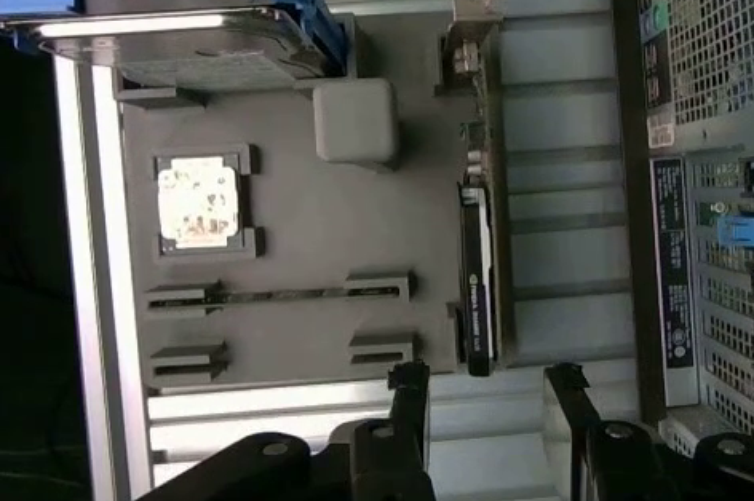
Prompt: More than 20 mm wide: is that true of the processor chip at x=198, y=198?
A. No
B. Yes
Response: B

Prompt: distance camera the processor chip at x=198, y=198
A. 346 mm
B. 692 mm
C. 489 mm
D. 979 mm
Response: A

